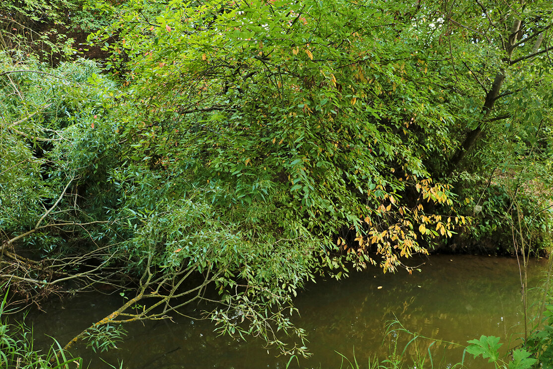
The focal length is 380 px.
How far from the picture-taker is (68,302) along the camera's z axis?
4697mm

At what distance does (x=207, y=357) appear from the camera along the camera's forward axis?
152 inches

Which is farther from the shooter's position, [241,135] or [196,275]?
[196,275]

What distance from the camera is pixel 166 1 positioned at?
25.4 feet

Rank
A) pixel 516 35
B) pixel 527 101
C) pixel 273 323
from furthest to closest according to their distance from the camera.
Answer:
1. pixel 516 35
2. pixel 273 323
3. pixel 527 101

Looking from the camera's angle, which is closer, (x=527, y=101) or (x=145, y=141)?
(x=527, y=101)

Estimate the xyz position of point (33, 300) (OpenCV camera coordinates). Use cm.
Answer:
(-273, 131, 425)

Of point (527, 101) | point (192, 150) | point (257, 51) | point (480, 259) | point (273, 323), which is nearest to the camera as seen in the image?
point (527, 101)

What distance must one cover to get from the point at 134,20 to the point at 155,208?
250 cm

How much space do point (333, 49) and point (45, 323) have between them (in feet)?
13.7

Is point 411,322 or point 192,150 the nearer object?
point 192,150

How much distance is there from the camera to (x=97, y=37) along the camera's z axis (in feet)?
17.0

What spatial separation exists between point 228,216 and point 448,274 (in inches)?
180

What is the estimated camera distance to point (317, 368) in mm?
3724

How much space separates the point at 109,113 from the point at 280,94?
7.67 ft

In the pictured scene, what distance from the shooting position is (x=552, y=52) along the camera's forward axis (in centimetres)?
451

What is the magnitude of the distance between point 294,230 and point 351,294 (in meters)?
2.33

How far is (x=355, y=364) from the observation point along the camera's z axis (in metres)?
3.94

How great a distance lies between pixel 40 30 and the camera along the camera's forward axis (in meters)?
11.4

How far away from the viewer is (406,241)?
14.4ft

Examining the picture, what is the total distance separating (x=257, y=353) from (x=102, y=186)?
10.0 ft

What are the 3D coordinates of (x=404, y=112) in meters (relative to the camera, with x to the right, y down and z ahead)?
(1.58, -0.89, 4.68)

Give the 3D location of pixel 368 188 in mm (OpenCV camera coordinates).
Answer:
(1059, 46, 4332)
